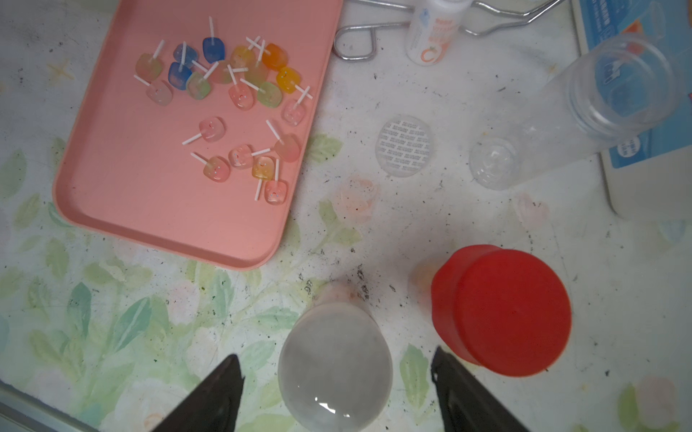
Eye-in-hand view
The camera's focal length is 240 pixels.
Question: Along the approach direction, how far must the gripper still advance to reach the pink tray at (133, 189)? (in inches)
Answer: That'd be 6.6 in.

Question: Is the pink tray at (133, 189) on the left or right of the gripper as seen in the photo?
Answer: Should be left.

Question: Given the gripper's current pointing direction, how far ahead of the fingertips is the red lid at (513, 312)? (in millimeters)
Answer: The red lid at (513, 312) is 36 mm ahead.

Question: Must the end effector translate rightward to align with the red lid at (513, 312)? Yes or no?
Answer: Yes

